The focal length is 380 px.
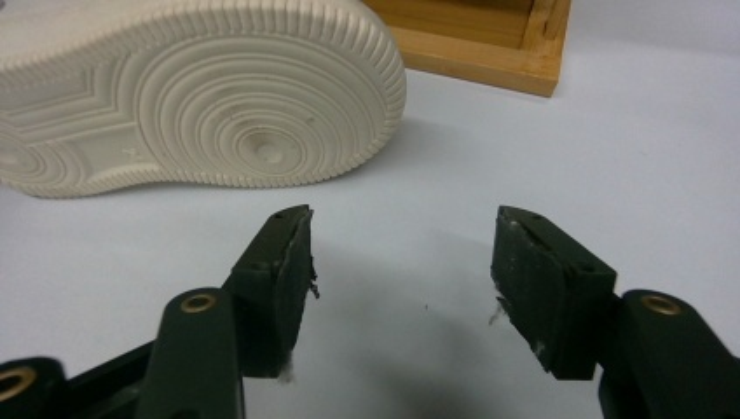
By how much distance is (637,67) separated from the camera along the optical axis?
0.192 meters

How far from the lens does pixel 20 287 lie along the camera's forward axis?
130 millimetres

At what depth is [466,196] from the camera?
0.485 ft

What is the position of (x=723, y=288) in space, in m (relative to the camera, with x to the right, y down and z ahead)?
(0.115, 0.026, 0.123)

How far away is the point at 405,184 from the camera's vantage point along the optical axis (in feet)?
0.499

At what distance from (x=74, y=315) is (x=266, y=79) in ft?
0.327

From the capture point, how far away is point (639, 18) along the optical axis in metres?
0.219

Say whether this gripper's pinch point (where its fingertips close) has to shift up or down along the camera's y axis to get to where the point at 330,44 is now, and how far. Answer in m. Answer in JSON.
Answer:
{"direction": "up", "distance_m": 0.053}

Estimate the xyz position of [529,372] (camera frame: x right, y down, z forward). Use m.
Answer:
(0.047, 0.048, 0.110)

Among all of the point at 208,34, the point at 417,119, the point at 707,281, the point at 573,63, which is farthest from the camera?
the point at 573,63

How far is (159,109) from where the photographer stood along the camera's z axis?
11.9cm

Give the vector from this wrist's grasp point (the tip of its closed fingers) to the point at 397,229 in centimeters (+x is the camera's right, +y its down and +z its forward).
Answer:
(0.1, 0.1, 2.7)

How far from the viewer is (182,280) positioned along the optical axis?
0.427 ft

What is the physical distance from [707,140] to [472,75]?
104 millimetres

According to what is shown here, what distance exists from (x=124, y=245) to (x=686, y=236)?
0.204 m

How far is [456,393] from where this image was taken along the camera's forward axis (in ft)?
0.352

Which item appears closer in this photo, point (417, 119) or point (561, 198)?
point (561, 198)

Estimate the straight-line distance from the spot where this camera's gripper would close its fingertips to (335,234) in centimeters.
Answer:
3.4

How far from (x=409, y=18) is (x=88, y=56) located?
6.61 inches

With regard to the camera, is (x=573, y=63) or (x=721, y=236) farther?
(x=573, y=63)

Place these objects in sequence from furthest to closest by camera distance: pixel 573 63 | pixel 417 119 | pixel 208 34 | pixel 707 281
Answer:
pixel 573 63
pixel 417 119
pixel 707 281
pixel 208 34

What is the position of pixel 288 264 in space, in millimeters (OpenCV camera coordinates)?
(-16, 11, 76)

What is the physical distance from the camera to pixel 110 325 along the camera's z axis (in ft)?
0.398

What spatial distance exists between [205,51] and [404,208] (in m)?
0.084

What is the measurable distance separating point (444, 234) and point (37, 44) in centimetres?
13.5

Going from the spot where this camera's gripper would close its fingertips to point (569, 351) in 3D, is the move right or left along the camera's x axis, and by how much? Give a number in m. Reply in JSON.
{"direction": "right", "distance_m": 0.029}

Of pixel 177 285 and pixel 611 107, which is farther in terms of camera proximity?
pixel 611 107
